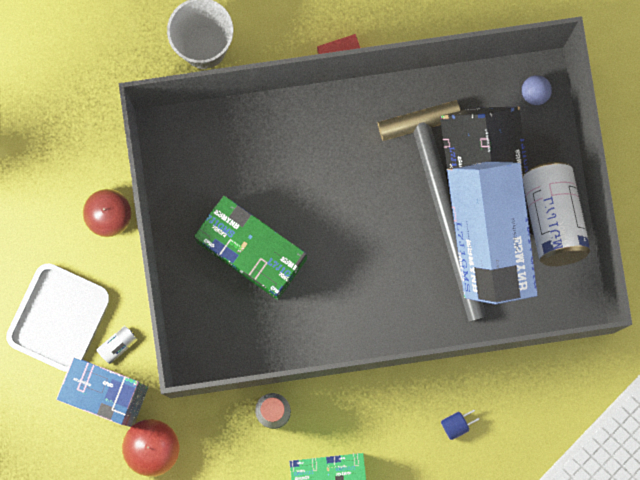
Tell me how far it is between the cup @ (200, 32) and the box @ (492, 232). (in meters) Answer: 0.53
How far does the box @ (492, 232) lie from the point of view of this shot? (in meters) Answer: 2.64
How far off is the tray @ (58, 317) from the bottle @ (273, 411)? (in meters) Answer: 0.33
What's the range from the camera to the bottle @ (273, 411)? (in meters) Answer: 2.72
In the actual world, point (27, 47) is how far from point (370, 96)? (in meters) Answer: 0.47
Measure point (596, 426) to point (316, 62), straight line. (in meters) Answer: 0.61
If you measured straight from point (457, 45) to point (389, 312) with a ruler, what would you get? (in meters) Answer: 0.37
